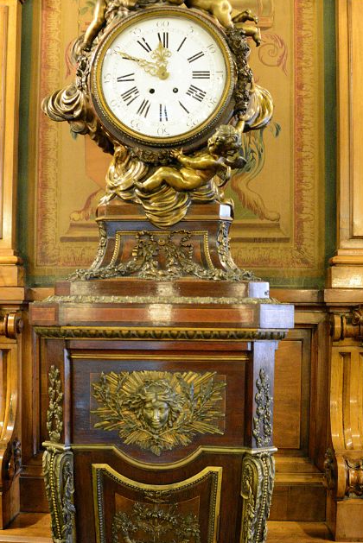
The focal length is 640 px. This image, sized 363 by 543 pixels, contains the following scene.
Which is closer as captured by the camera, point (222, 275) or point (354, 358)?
point (222, 275)

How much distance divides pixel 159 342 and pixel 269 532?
0.91 meters

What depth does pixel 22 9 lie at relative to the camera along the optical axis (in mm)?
2310

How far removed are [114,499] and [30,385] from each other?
801 mm

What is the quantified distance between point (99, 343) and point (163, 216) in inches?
14.4

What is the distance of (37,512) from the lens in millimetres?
2118

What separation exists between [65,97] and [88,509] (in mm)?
1064

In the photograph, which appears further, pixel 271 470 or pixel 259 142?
pixel 259 142

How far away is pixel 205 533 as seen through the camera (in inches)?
57.8

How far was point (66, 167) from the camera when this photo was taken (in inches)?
89.6

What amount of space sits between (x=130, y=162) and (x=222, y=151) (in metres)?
0.24

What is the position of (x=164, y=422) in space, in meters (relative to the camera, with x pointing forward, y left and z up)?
(1.45, 0.04, -0.35)

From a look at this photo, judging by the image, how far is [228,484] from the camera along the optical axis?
4.78ft

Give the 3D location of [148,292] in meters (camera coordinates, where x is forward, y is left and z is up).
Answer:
(1.50, 0.08, -0.05)

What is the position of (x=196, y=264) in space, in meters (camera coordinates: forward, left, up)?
(1.56, -0.04, 0.02)

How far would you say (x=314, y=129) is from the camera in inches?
89.5

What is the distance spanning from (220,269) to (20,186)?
3.34 feet

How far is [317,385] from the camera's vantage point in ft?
7.10

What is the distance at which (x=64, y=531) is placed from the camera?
4.84 ft

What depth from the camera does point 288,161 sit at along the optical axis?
7.42ft
